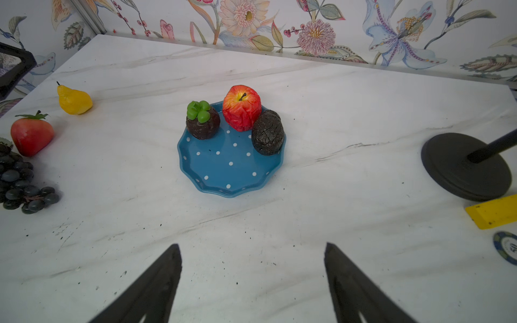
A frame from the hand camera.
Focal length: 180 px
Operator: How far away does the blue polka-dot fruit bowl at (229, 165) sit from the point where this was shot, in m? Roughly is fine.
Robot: Roughly 0.32 meters.
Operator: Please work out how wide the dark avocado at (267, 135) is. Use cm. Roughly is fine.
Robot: Something like 5 centimeters.
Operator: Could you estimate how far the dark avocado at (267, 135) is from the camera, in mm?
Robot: About 286 millimeters.
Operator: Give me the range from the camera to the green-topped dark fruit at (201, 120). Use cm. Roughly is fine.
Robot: Close to 31 centimeters.
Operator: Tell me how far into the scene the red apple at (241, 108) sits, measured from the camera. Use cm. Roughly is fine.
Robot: It's about 30 centimeters away.
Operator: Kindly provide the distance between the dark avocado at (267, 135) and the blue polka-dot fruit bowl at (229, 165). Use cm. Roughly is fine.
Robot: It comes to 9 centimeters.
